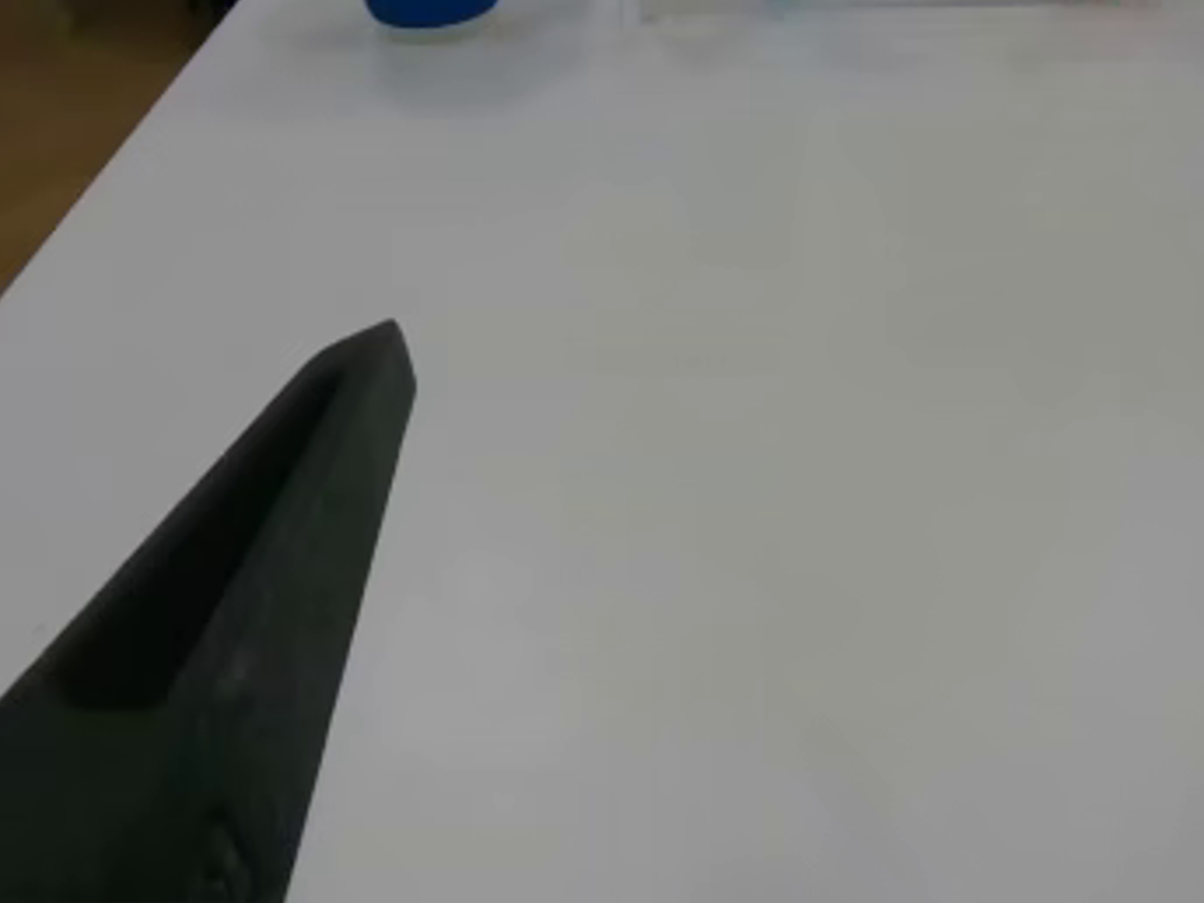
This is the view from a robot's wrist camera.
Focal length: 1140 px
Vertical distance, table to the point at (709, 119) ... 0.0 cm
